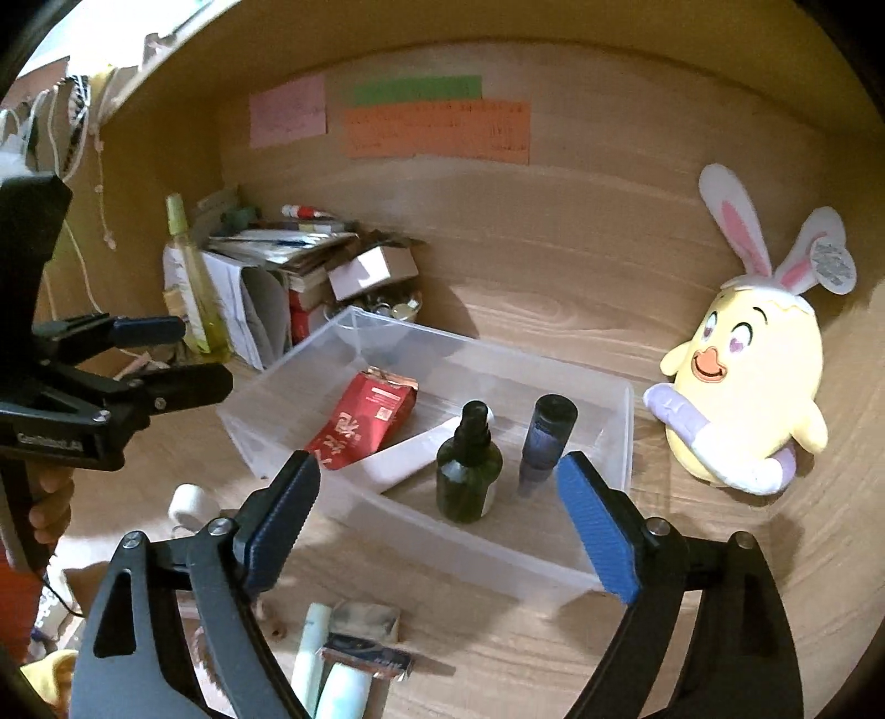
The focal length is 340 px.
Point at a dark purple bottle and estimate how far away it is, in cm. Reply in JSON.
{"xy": [545, 437], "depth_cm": 18.6}
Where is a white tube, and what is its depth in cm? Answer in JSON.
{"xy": [404, 462], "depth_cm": 25.3}
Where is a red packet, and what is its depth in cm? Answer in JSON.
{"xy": [362, 421], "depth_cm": 27.8}
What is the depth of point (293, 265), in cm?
31.5
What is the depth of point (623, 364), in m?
0.349
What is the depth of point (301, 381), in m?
0.271
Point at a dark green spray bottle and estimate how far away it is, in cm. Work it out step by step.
Location: (468, 470)
Endpoints: (436, 462), (503, 462)
Span in pixels = 503 − 436 = 67 px
Actual span ≈ 4.1 cm
Depth = focal length × actual span ÷ span in pixels = 340 × 4.1 ÷ 67 = 20.8 cm
